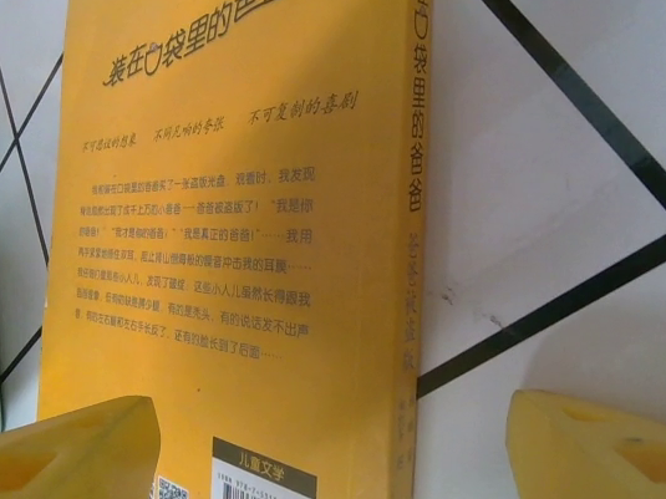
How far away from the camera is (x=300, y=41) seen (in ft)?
0.378

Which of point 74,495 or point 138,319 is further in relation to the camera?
point 138,319

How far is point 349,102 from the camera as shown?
0.350 feet

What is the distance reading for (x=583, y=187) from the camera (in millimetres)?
92

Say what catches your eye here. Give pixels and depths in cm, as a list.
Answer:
- book (259, 245): 12.0 cm

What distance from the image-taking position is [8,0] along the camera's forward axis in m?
0.261

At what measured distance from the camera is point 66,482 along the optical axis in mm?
63

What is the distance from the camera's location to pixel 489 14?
0.103 meters

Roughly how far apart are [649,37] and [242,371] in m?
0.109

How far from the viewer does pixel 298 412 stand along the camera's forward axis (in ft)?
0.365

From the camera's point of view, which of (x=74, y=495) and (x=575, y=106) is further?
(x=575, y=106)

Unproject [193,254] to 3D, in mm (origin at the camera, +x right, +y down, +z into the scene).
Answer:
(-38, 1, 134)

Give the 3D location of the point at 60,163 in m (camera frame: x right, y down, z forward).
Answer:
(-0.104, -0.033, 0.182)

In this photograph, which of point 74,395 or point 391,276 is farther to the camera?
point 74,395

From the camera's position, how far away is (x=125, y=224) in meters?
0.154

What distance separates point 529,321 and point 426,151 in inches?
1.61

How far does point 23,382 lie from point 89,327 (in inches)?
3.93
